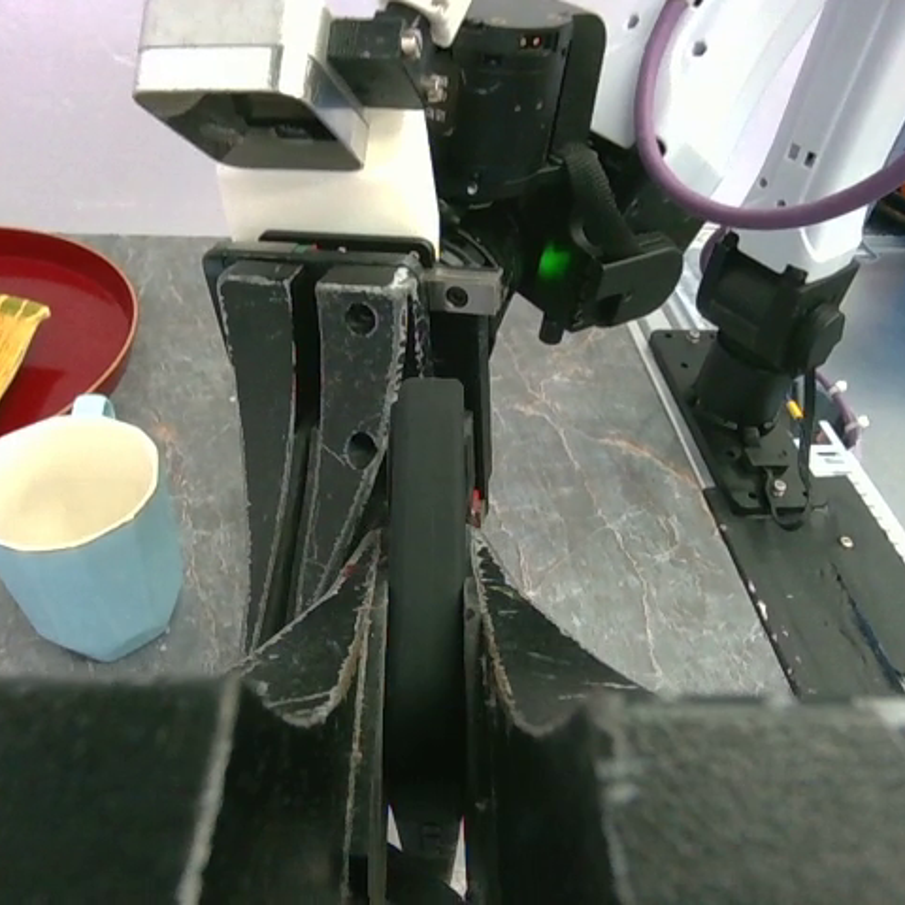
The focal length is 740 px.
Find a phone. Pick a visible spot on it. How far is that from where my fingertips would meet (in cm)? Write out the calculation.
Where the fingertips would meet: pixel (430, 547), depth ≈ 14.9 cm
Phone: pixel (428, 491), depth ≈ 11.8 cm
Ahead = object depth - fingertip depth = 11.8 - 14.9 = -3.1 cm
Right of the fingertips ≈ 0.0 cm
Down from the fingertips ≈ -1.3 cm
Total distance = √(ahead² + right² + down²) = √((-3.1)² + 0.0² + (-1.3)²) = 3.4 cm
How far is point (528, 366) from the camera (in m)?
0.59
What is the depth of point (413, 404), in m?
0.13
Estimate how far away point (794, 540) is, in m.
0.48
